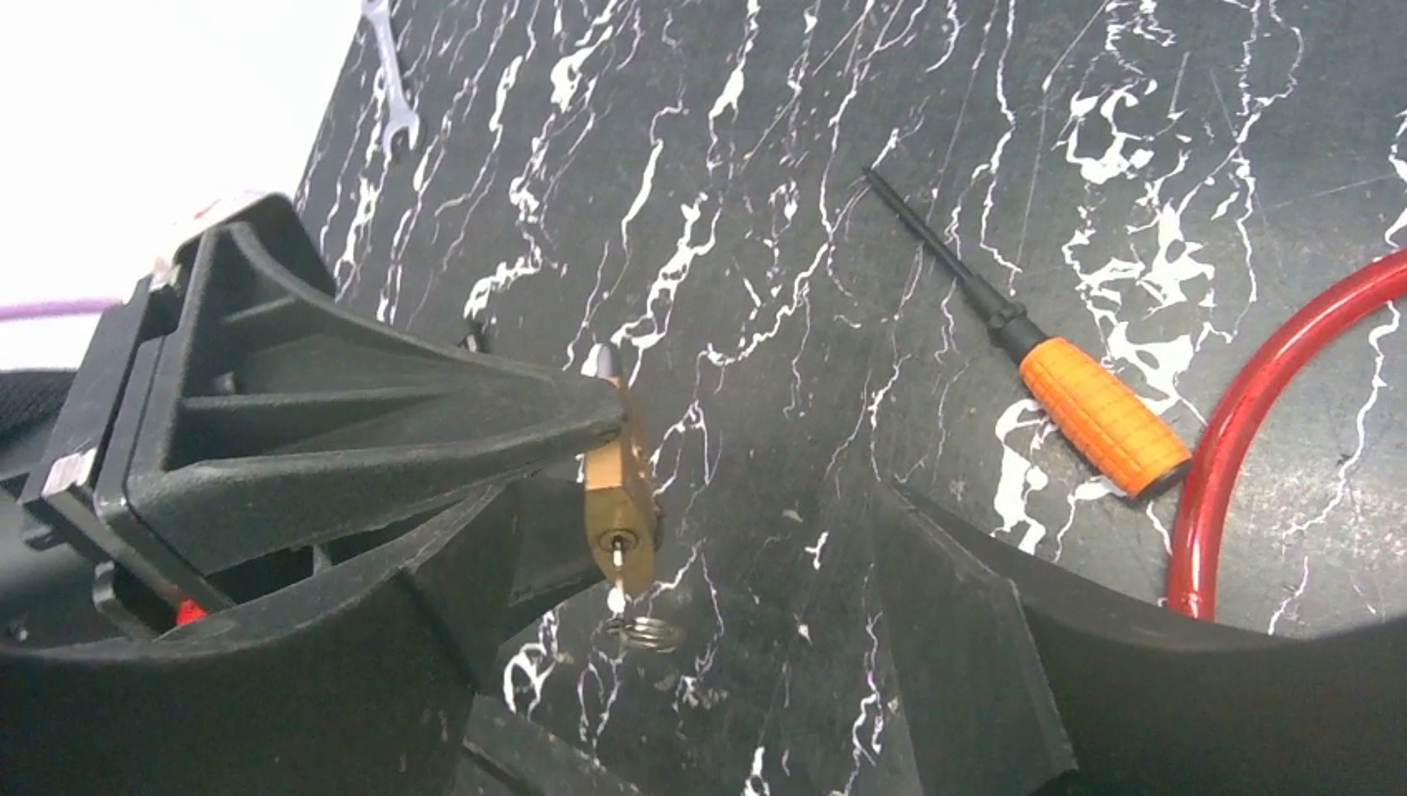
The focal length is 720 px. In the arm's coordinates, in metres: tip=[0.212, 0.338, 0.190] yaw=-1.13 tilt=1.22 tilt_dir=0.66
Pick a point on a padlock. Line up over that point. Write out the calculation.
Padlock: at (619, 498)
Spot straight below the gripper: (666, 490)
Offset right in the picture ≈ 0.000 m
Offset up in the picture ≈ -0.003 m
Picture right, in the arm's axes = (cos(yaw), sin(yaw)) = (cos(-1.13), sin(-1.13)) = (0.427, -0.904)
Picture up, in the arm's axes = (-sin(yaw), cos(yaw)) = (0.904, 0.427)
Move = offset right × picture right + offset up × picture up = 0.000 × (0.427, -0.904) + (-0.003) × (0.904, 0.427) = (-0.003, -0.001) m
Goal = tip + move = (0.212, 0.338) + (-0.003, -0.001) = (0.209, 0.337) m
Length of the move = √((-0.003)² + (-0.001)²) = 0.003 m
Lined up before moving (within 0.02 m)? 0.003 < 0.02, so yes
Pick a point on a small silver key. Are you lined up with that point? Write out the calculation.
Small silver key: at (621, 572)
Spot straight below the gripper: (666, 490)
Offset right in the picture ≈ -0.010 m
Offset up in the picture ≈ -0.016 m
Picture right, in the arm's axes = (cos(yaw), sin(yaw)) = (cos(-1.13), sin(-1.13)) = (0.427, -0.904)
Picture up, in the arm's axes = (-sin(yaw), cos(yaw)) = (0.904, 0.427)
Move = offset right × picture right + offset up × picture up = -0.010 × (0.427, -0.904) + (-0.016) × (0.904, 0.427) = (-0.019, 0.002) m
Goal = tip + move = (0.212, 0.338) + (-0.019, 0.002) = (0.193, 0.340) m
Length of the move = √((-0.019)² + 0.002²) = 0.019 m
Lined up (within 0.02 m)? 0.019 < 0.02, so yes
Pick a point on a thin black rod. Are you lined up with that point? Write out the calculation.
Thin black rod: at (939, 251)
Spot straight below the gripper: (666, 490)
Offset right in the picture ≈ 0.033 m
Offset up in the picture ≈ 0.122 m
Picture right, in the arm's axes = (cos(yaw), sin(yaw)) = (cos(-1.13), sin(-1.13)) = (0.427, -0.904)
Picture up, in the arm's axes = (-sin(yaw), cos(yaw)) = (0.904, 0.427)
Move = offset right × picture right + offset up × picture up = 0.033 × (0.427, -0.904) + 0.122 × (0.904, 0.427) = (0.124, 0.022) m
Goal = tip + move = (0.212, 0.338) + (0.124, 0.022) = (0.336, 0.360) m
Length of the move = √(0.124² + 0.022²) = 0.126 m
Lined up (within 0.02 m)? 0.126 ≥ 0.02, so no
